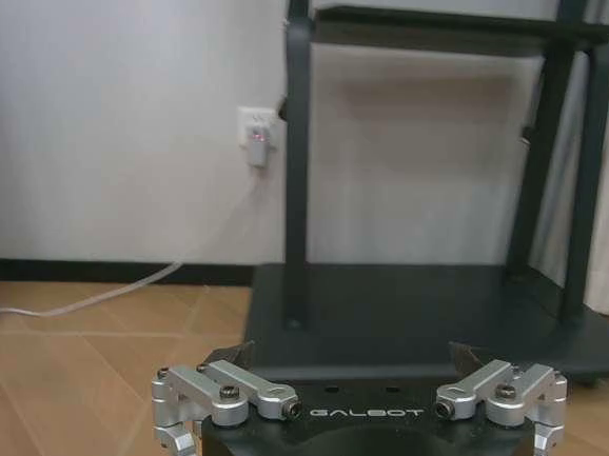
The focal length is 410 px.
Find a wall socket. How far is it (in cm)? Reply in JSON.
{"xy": [251, 116], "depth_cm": 89.4}
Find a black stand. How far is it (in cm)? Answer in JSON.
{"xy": [323, 321], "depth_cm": 73.5}
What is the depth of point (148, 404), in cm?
62.7
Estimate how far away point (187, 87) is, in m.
0.87
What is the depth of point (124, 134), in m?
0.90
